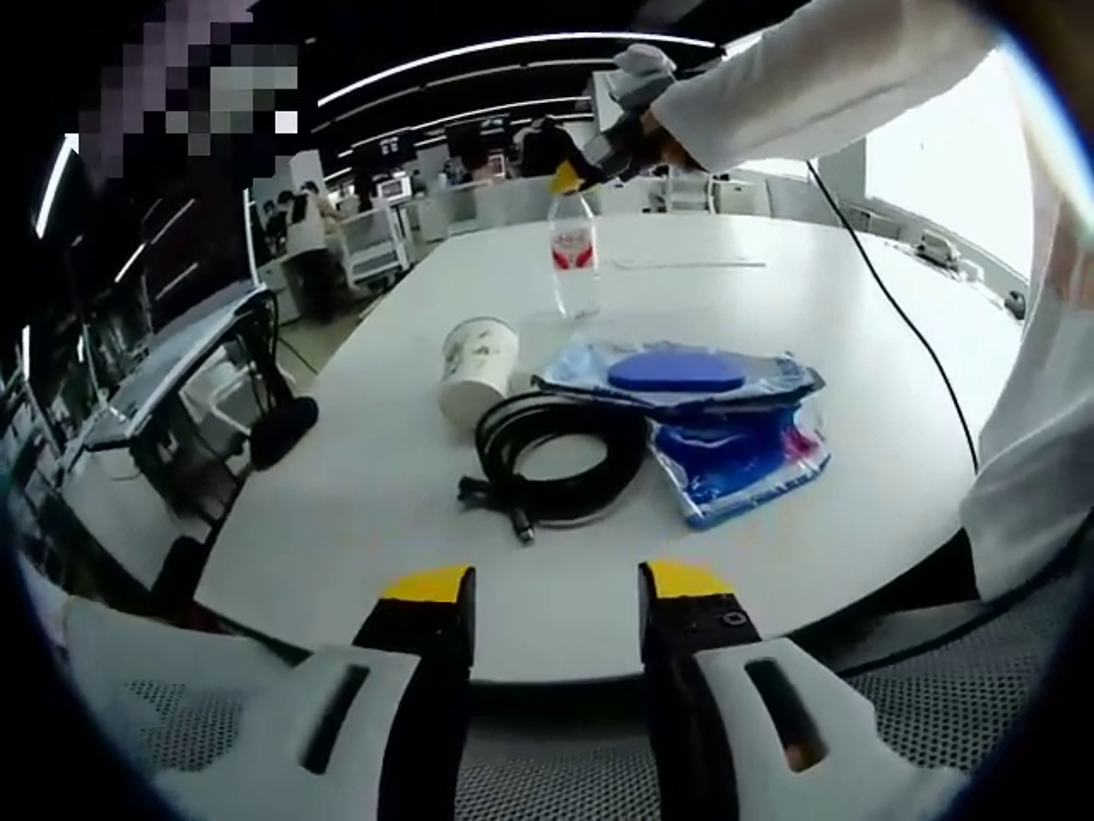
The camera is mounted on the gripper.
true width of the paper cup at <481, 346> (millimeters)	51
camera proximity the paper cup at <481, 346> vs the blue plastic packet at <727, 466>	blue plastic packet
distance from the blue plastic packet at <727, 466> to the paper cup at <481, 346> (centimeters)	20.4
